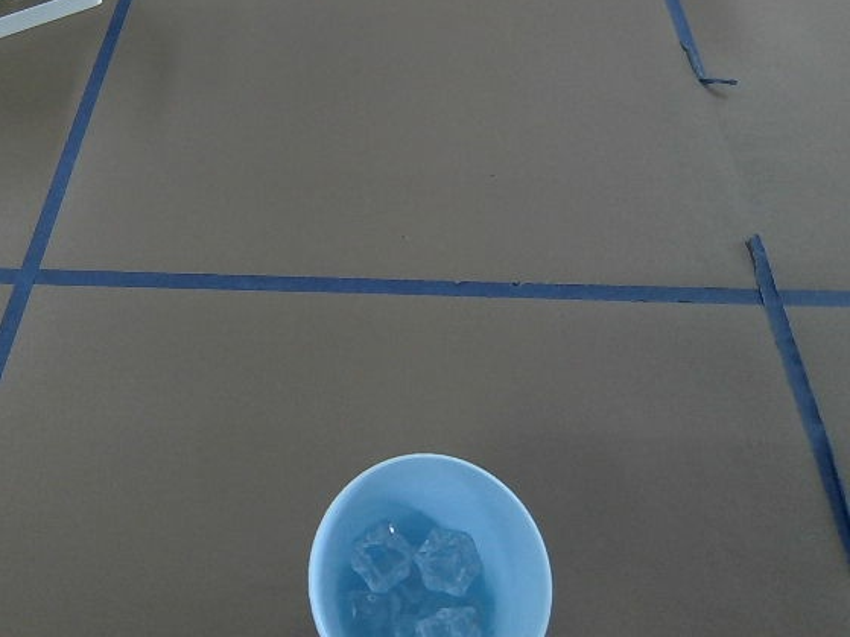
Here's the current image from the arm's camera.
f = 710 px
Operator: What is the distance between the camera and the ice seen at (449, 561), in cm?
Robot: 27.4 centimeters or so.
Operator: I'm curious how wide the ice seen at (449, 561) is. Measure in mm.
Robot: Looks like 24 millimeters.
